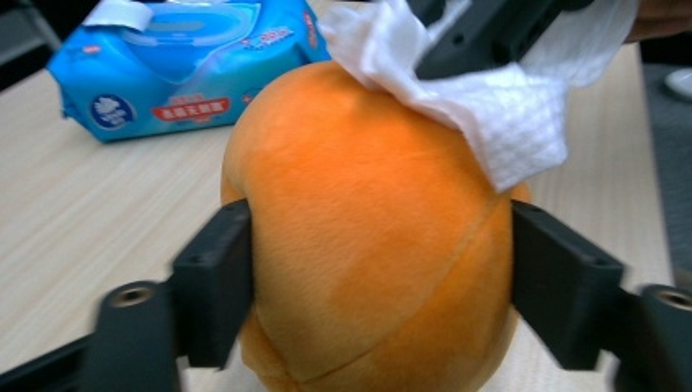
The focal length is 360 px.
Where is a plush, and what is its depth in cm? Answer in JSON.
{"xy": [382, 314], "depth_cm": 7.2}
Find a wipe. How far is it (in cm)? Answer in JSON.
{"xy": [503, 103], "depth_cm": 7.8}
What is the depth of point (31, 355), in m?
0.18
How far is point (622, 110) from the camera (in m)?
0.26
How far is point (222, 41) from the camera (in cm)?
26.7
